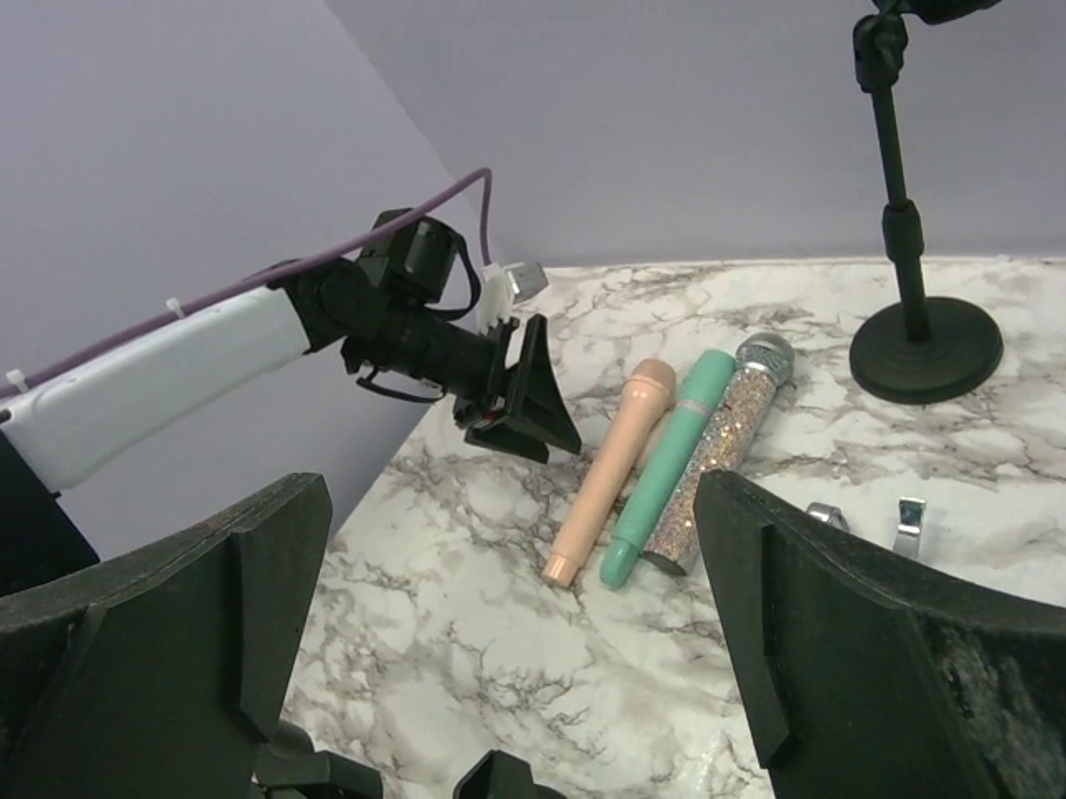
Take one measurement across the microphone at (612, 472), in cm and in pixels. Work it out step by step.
Physical size ≈ 23.0 cm
Endpoints: (561, 586), (663, 361)
Apparent size = √((663 − 561)² + (586 − 361)²) = 247 px
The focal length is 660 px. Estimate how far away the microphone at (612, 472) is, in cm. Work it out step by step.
Depth = focal length × physical size / apparent size = 660 × 23.0 / 247 = 61.5 cm
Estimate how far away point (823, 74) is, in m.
0.536
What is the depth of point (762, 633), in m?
0.108
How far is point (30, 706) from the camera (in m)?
0.062
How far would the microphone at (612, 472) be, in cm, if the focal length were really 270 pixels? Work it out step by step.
Depth = focal length × physical size / apparent size = 270 × 23.0 / 247 = 25.1 cm
